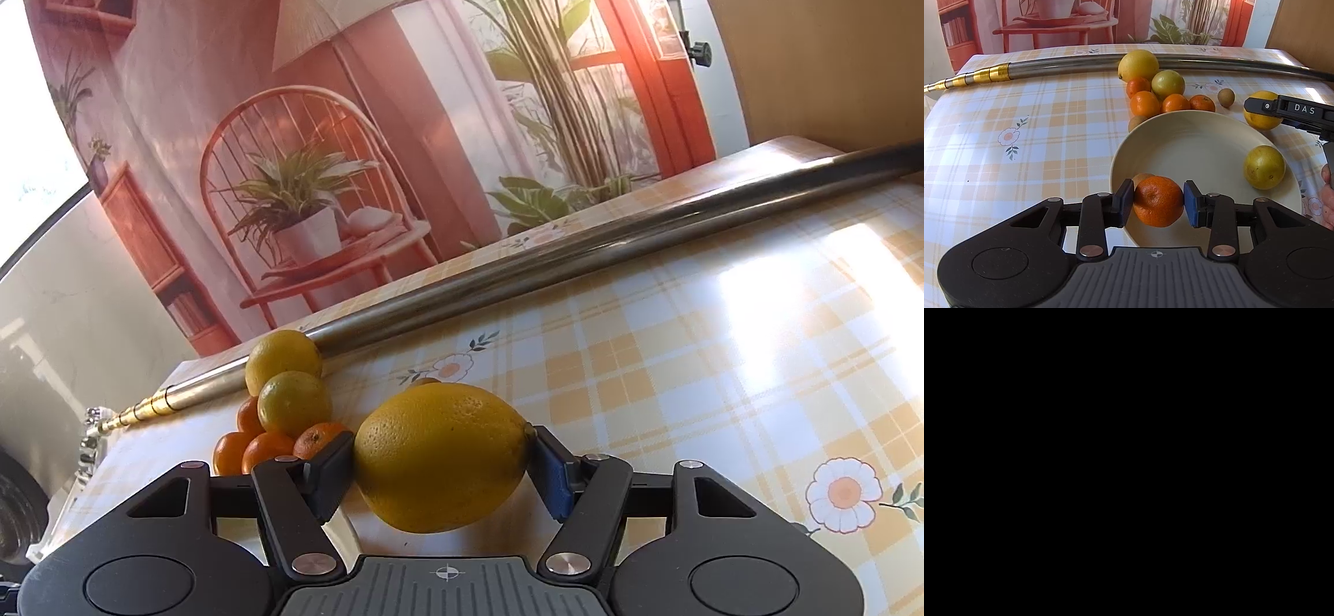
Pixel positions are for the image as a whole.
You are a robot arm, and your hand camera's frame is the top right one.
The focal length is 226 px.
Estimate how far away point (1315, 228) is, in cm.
6.1
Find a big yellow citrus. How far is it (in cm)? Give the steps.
Pixel: (1137, 65)
Edges: (1118, 66), (1158, 65)
Span in pixels = √((1158 - 1118)² + (66 - 65)²) = 40 px
True span ≈ 6.0 cm
Distance from the camera = focal length × true span / span in pixels = 226 × 6.0 / 40 = 33.9 cm
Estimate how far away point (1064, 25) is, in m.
0.66
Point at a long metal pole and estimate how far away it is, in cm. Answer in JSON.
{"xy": [1072, 67], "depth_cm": 34.2}
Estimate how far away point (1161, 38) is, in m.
0.77
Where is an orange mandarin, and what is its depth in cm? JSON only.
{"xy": [1158, 206], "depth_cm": 13.2}
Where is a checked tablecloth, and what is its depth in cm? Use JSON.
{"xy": [1026, 123], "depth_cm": 25.8}
